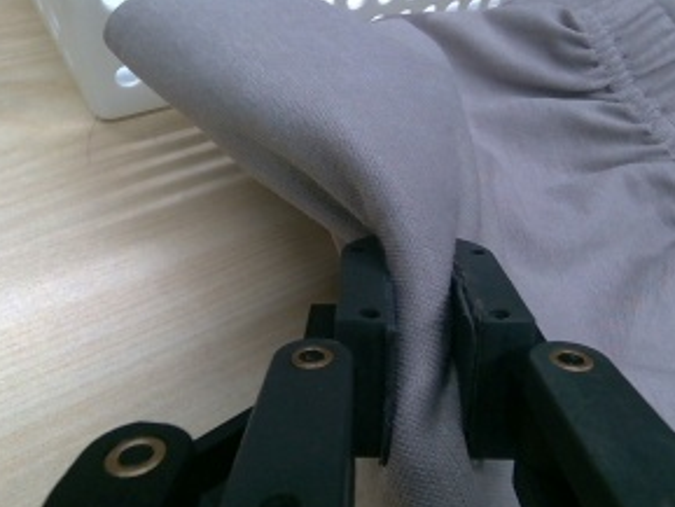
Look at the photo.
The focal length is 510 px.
Query: From the grey shorts at (624, 211), how far is the point at (150, 386) in millimetres? Leave out the unit.
Result: 161
Query: If I'm looking through this camera, how far away is the grey shorts at (624, 211) in millimetres? Leave out the unit.
Result: 164
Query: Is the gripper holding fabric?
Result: Yes, the gripper is holding fabric between its jaws.
Query: Determine the additional camera distance of the point at (150, 386) over the point at (281, 150). I need it in millimetres. Leave out the unit.
Result: 54
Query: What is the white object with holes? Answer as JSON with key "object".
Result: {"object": "plastic basket"}
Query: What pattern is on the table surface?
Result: Light wood grain
Query: Looking at this photo, what's the depth of the point at (302, 309) in millimetres? Leave out the unit.
Result: 174
